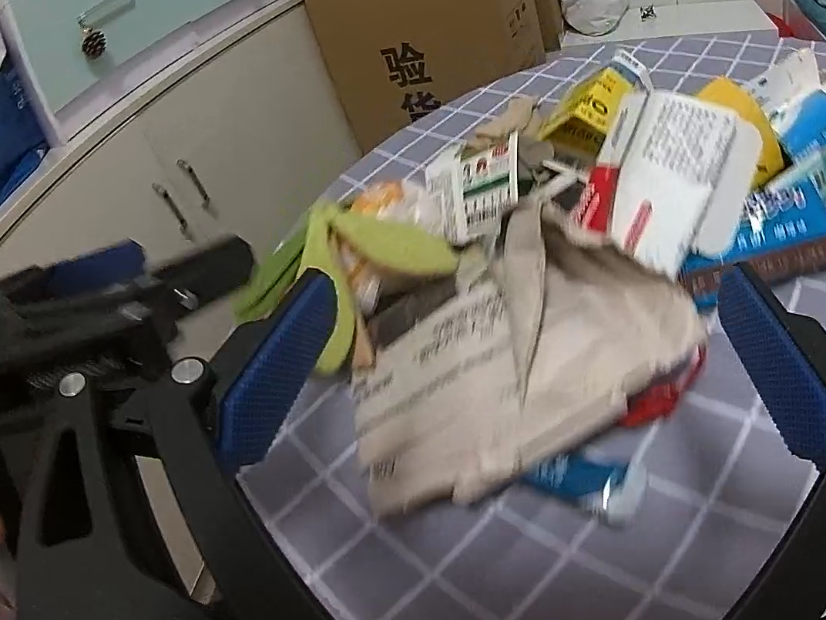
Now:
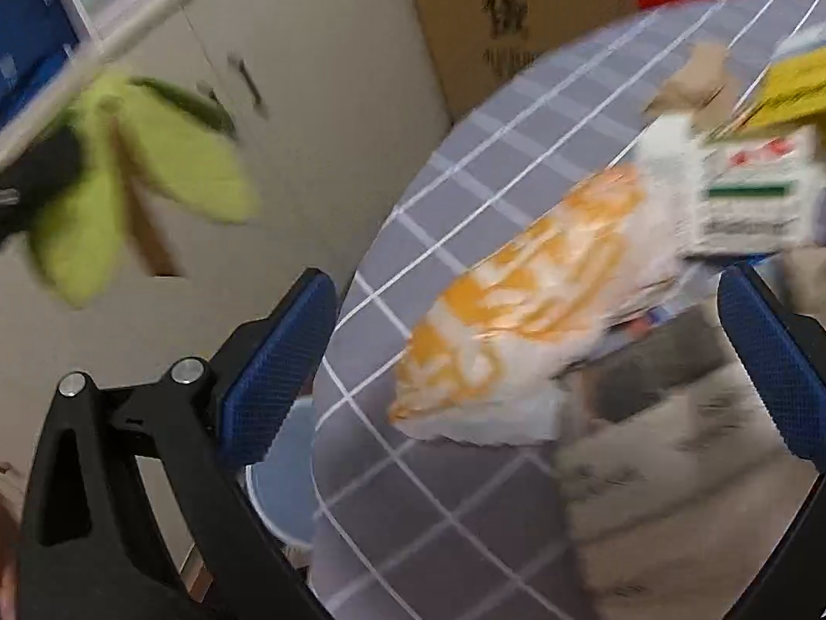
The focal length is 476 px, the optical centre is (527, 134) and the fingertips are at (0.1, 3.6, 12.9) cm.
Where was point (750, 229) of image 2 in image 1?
[488, 215]
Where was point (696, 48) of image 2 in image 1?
[518, 99]
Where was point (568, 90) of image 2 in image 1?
[414, 147]
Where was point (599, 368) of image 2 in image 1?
[383, 313]
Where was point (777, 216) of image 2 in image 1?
[500, 200]
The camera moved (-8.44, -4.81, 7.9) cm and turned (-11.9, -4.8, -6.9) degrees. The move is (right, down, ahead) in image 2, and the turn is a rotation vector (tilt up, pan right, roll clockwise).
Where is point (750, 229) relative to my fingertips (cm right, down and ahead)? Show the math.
Match in image 1: (488, 215)
Lens distortion: too large to triangulate
Depth by eye ~ 16.6 cm
Right of the camera ~ 8.6 cm
Down from the camera ~ 3.6 cm
From the fingertips = (right, down, depth) - fingertips = (8.6, 3.6, 16.6) - (0.1, 3.6, 12.9) = (8.5, 0.0, 3.7) cm
Would the fingertips close on that exact spot? no
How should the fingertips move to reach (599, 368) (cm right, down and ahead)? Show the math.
Match in image 1: (383, 313)
Lens distortion: too large to triangulate
Depth by eye ~ 15.0 cm
Right of the camera ~ 2.5 cm
Down from the camera ~ 8.1 cm
From the fingertips = (right, down, depth) - fingertips = (2.5, 8.1, 15.0) - (0.1, 3.6, 12.9) = (2.4, 4.5, 2.1) cm
Would the fingertips close on that exact spot? no
